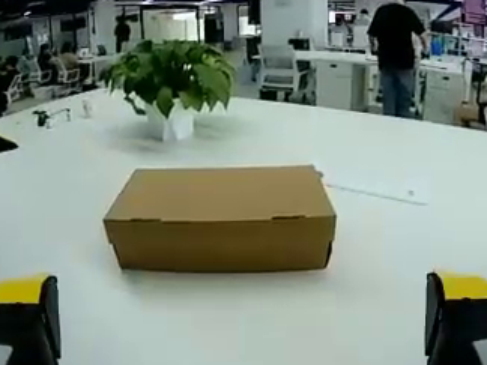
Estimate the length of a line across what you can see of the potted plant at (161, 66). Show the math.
True size ≈ 25.3 cm
Edge pixels: (140, 43), (201, 110)
Size in the image = √((201 - 140)² + (110 - 43)²) = 91 px
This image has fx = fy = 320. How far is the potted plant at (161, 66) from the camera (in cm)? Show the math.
Depth = focal length × true size / size in the image = 320 × 25.3 / 91 = 89.0 cm
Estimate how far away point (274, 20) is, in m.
5.659
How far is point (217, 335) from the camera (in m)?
0.302
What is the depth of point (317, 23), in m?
5.515
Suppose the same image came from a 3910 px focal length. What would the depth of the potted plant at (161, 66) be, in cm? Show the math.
Depth = focal length × true size / size in the image = 3910 × 25.3 / 91 = 1087.1 cm
